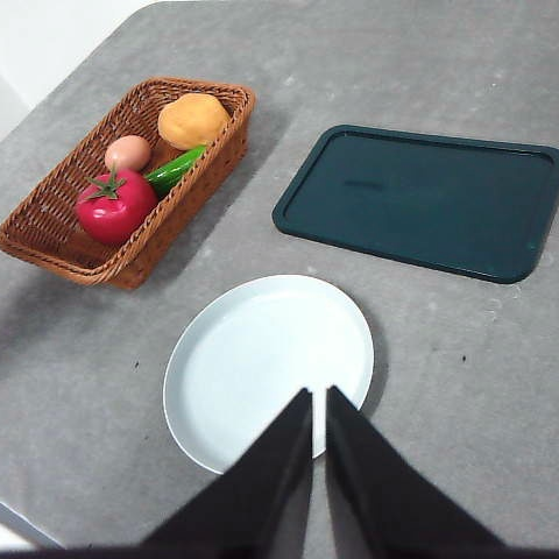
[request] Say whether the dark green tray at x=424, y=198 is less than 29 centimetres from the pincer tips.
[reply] no
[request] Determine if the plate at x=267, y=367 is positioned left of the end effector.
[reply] yes
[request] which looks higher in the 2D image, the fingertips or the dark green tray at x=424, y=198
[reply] the dark green tray at x=424, y=198
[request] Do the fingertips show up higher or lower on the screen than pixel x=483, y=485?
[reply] higher
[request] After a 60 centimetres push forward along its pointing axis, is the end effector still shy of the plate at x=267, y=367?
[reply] no
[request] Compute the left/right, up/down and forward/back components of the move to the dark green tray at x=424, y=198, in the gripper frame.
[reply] 10.7 centimetres right, then 4.4 centimetres down, then 41.3 centimetres forward
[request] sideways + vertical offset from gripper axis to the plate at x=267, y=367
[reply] 4.4 centimetres left, then 16.6 centimetres down
